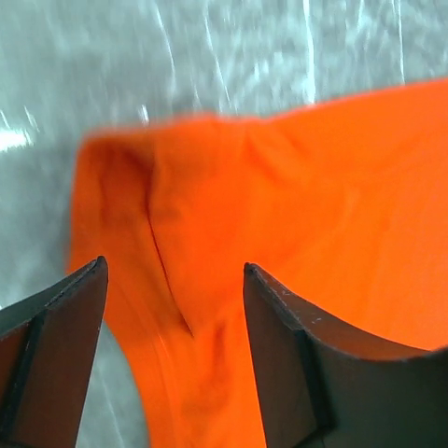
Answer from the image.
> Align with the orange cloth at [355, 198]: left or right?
I'm going with right.
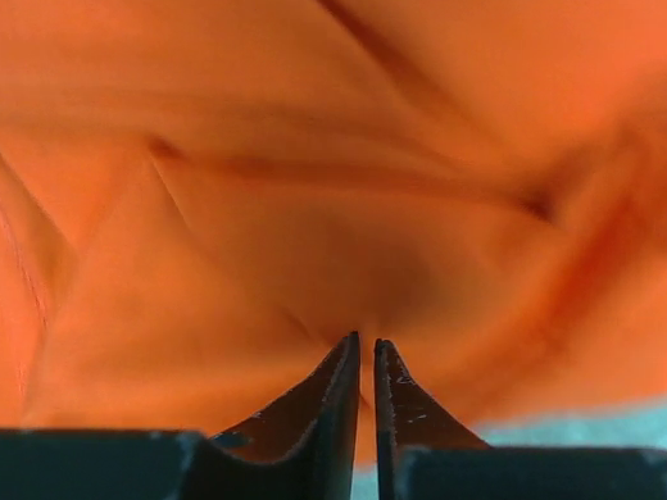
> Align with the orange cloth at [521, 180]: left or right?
I'm going with right.
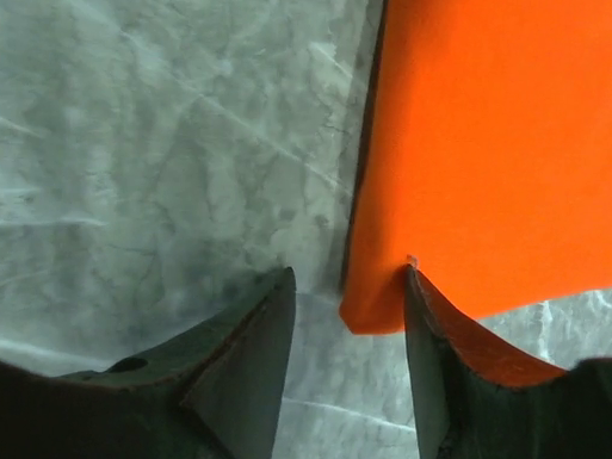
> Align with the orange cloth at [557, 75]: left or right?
I'm going with right.
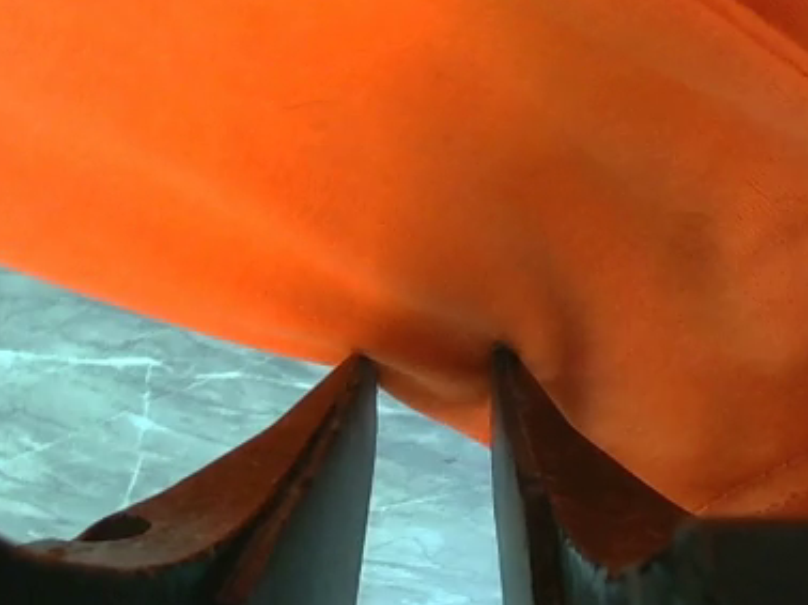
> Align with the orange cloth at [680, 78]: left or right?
I'm going with right.
